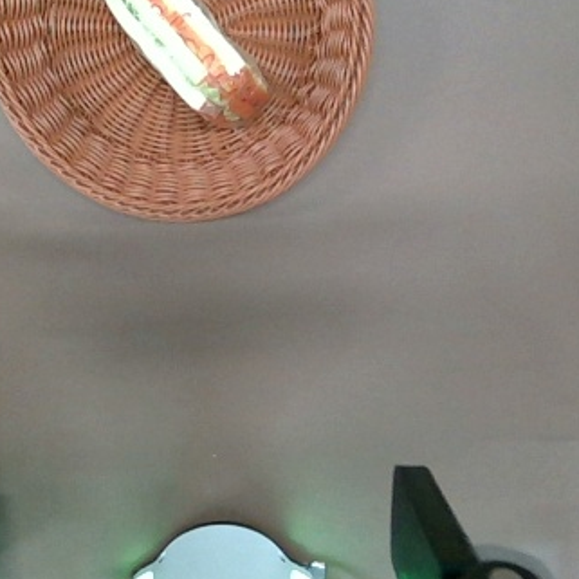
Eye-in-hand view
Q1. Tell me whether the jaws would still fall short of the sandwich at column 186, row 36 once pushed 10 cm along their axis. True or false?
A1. true

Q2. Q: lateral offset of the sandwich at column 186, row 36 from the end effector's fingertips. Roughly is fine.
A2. Roughly 1 in to the left.

